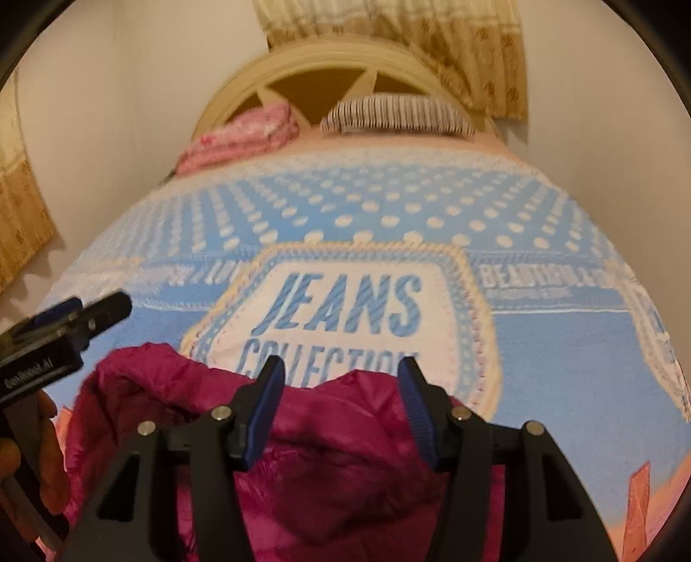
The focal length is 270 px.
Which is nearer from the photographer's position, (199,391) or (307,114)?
(199,391)

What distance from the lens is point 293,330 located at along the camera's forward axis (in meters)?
0.272

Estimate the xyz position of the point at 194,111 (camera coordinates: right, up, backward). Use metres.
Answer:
(-0.949, 1.208, -1.244)

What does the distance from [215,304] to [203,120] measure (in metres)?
1.626

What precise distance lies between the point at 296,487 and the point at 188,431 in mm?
107

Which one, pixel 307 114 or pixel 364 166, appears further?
pixel 307 114

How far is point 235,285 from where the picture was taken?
0.338 m

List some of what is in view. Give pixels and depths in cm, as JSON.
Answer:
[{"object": "blue blanket", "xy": [561, 346], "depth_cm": 20.2}]

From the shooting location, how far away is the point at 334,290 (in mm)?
309

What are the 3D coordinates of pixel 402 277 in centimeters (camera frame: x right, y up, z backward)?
(7.8, 2.0, -31.2)

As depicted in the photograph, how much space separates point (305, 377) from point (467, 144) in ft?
3.297

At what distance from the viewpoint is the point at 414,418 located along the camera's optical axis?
84 mm

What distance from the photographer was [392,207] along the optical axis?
440 mm

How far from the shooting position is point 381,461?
0.141 metres

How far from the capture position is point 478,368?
0.693 ft

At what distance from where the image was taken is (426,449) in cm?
6.8

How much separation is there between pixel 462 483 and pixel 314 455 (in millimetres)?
131

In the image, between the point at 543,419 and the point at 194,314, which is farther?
the point at 194,314
